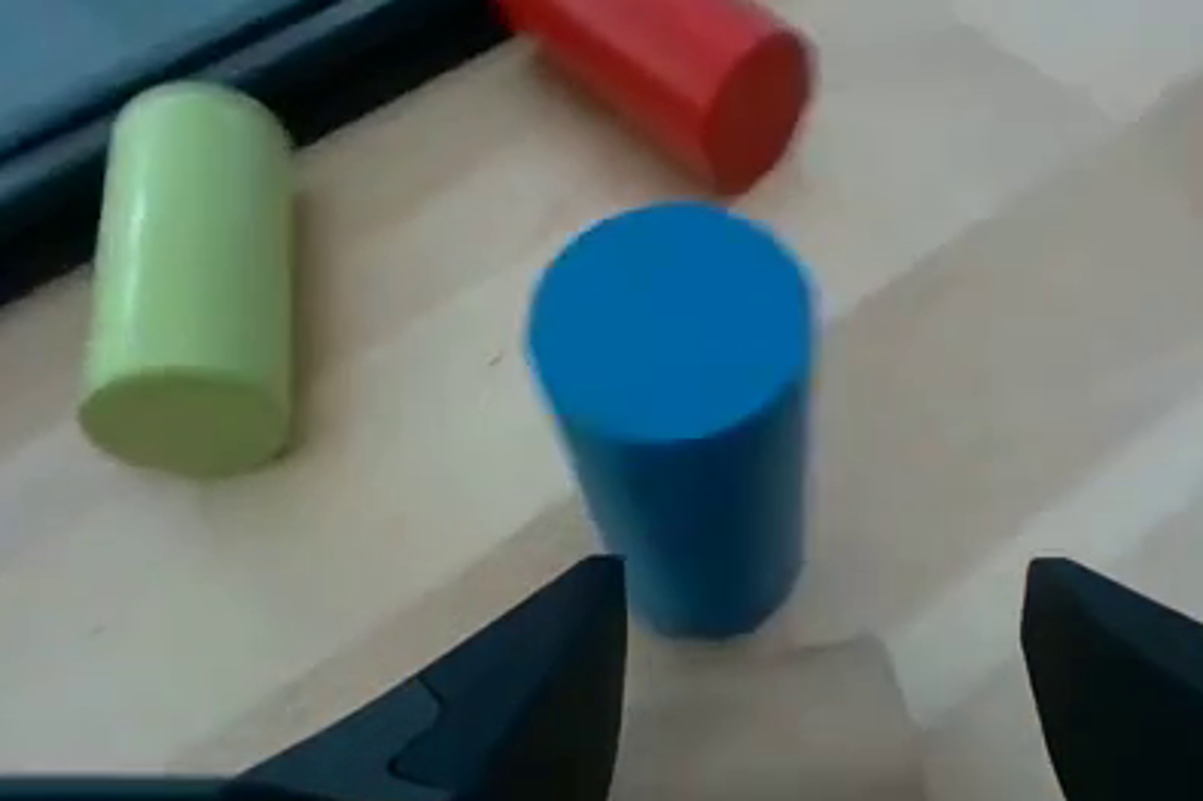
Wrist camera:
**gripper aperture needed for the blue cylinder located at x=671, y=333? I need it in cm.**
2.7 centimeters

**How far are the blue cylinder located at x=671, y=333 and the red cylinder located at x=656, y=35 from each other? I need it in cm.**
9.2 centimeters

